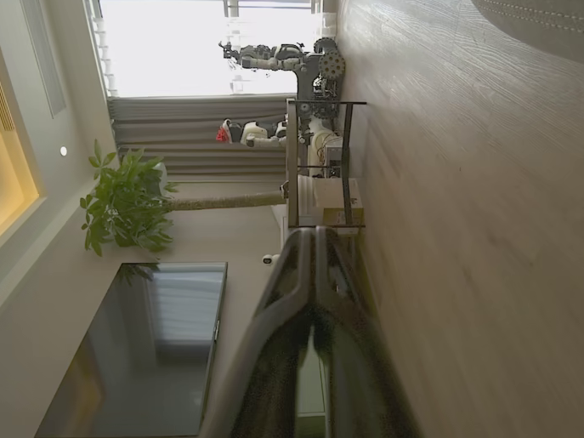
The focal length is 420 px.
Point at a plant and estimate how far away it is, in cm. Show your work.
Location: (129, 203)
Edges: (124, 248), (129, 149)
Size in pixels = sqrt((129 - 124)**2 + (248 - 149)**2) = 99 px
Real size ~ 91.4 cm
Distance from the camera = focal length * real size / size in pixels = 420 * 91.4 / 99 = 387.8 cm
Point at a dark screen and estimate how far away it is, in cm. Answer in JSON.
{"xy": [141, 351], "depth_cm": 255.1}
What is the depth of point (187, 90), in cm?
429.0
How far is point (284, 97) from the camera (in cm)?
405.6
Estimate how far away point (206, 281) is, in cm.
300.3
